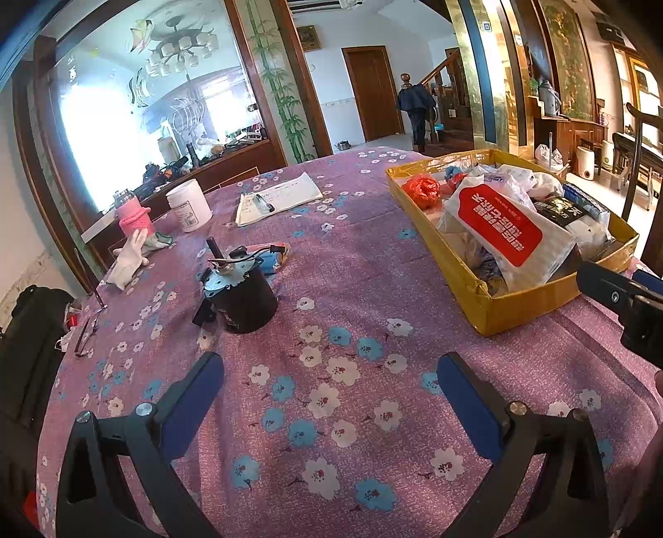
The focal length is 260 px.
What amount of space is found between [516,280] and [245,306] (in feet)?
0.731

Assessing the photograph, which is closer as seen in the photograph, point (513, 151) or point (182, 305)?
point (182, 305)

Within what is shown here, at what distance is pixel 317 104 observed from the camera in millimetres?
1093

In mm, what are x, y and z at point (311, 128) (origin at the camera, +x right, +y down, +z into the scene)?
(-108, -833, 1234)

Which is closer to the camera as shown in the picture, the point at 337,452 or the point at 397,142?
the point at 337,452

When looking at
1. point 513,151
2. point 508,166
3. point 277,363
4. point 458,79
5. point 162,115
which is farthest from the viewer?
point 458,79

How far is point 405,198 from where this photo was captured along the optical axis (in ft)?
0.959

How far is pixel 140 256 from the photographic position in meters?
0.437

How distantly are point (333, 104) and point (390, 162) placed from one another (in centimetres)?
443.6

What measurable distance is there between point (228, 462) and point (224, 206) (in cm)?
57.5

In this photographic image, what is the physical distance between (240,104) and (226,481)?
1.451 meters

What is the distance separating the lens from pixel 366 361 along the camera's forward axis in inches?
6.99

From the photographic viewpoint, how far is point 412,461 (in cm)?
11.3

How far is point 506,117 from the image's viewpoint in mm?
1290

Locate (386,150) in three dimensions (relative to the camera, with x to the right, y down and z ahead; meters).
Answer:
(0.160, -0.370, 0.651)

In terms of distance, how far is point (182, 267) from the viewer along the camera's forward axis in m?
0.390

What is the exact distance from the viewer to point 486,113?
145.4 cm
